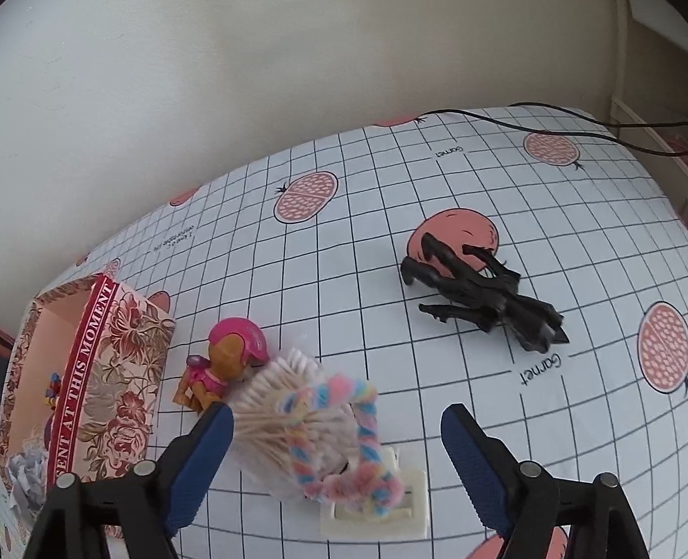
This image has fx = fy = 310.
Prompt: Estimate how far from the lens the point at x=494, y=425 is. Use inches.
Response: It's roughly 6.7 inches from the lens.

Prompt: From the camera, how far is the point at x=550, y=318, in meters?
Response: Roughly 0.175 meters.

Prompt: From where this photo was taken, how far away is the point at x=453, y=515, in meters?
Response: The point at x=453, y=515 sits about 0.139 meters away.

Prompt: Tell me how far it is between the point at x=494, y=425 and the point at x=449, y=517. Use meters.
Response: Somewhere around 0.068 meters.

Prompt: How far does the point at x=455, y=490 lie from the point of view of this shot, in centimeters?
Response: It's roughly 14.9 centimeters from the lens.

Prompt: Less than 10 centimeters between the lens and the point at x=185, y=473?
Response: yes

